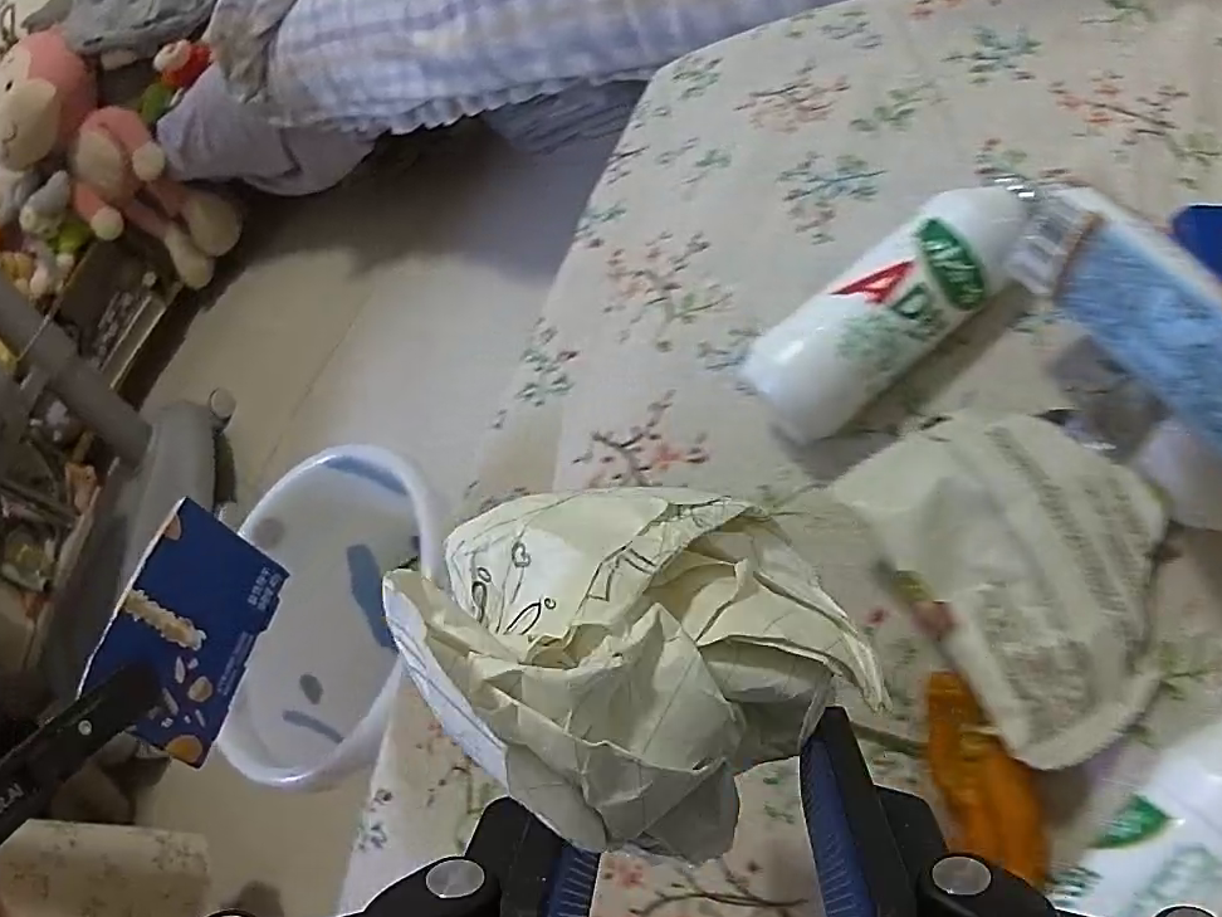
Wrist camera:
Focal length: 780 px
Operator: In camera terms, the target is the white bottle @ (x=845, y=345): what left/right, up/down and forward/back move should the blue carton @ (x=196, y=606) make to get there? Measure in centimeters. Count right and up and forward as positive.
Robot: [+23.5, +8.3, -2.6]
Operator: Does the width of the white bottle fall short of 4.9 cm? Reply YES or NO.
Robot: YES
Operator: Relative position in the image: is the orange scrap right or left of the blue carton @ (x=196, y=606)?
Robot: right
